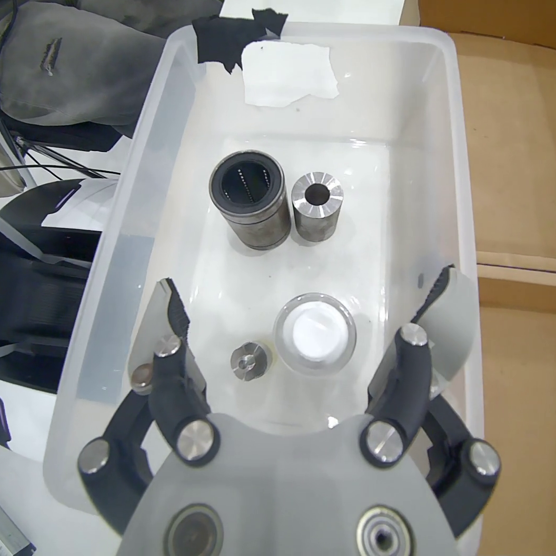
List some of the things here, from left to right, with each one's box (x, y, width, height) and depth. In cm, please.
translucent plastic bin: [44, 24, 432, 488], 23.8 cm
hollow metal cylinder: [210, 151, 81, 99], 20.0 cm
small metal cylinder: [230, 342, 42, 39], 16.1 cm
small metal cylinder: [291, 172, 52, 70], 19.3 cm

